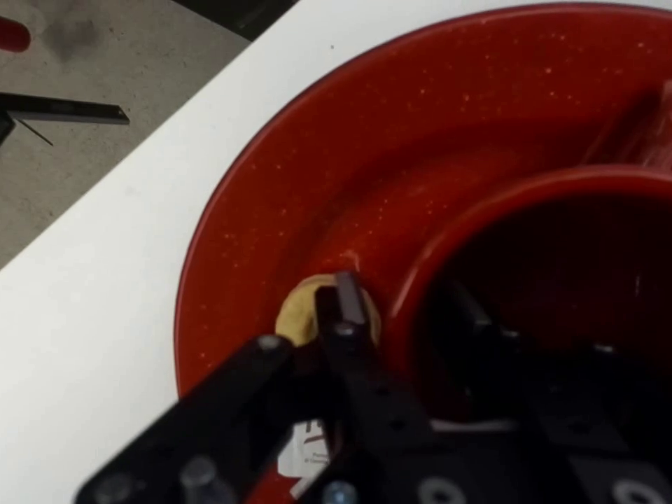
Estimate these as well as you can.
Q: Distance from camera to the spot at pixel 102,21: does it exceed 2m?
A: No.
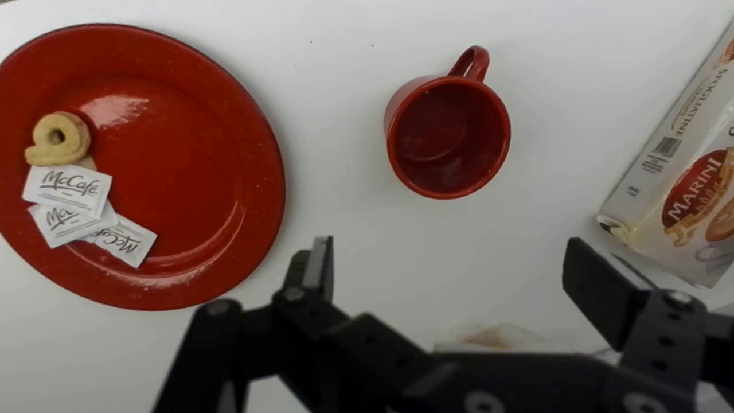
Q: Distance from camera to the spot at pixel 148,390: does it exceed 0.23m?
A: Yes.
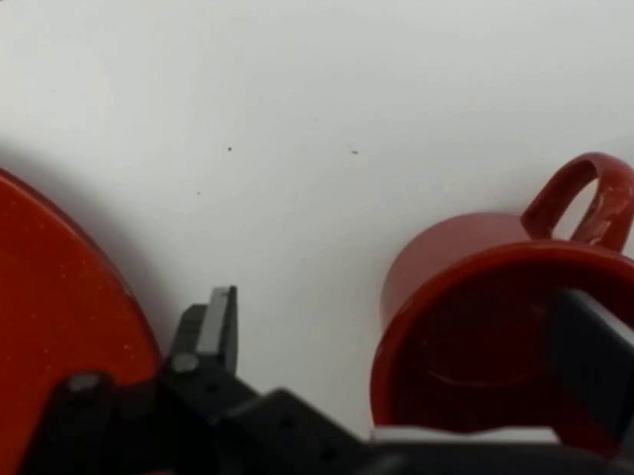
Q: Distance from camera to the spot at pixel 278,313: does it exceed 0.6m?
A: No.
